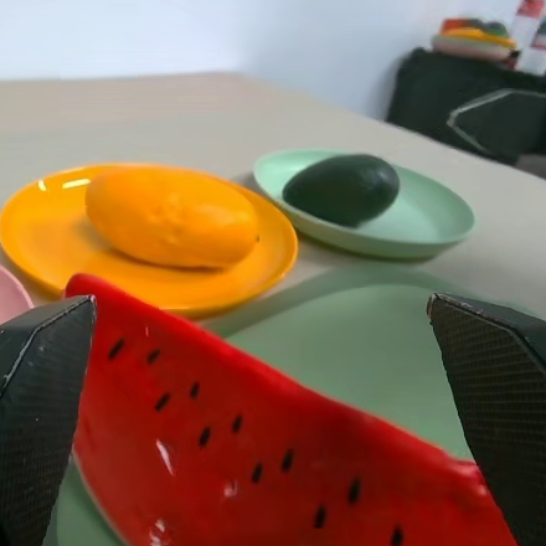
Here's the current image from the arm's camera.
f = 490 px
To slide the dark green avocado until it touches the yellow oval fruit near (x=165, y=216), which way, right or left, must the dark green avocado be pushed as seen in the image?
Left
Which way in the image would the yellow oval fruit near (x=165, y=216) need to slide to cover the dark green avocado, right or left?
Right
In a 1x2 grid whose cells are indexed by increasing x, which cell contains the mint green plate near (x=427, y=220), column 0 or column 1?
Column 1
